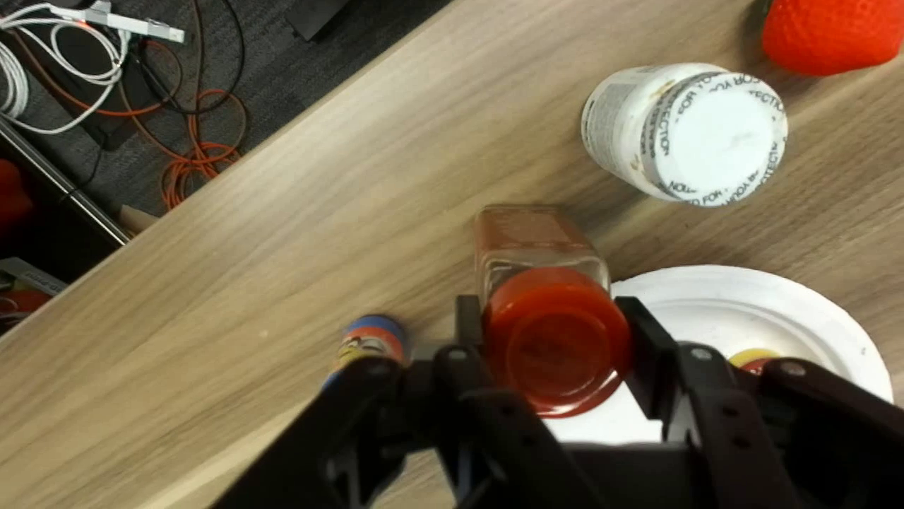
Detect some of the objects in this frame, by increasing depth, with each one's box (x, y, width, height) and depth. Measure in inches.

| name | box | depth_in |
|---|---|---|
| white pill bottle | [581, 63, 207, 144] | 6.0 |
| red strawberry | [762, 0, 142, 76] | 7.4 |
| white plate | [546, 265, 347, 178] | 9.9 |
| white cable | [0, 3, 132, 131] | 49.2 |
| orange cable | [119, 83, 128, 127] | 51.4 |

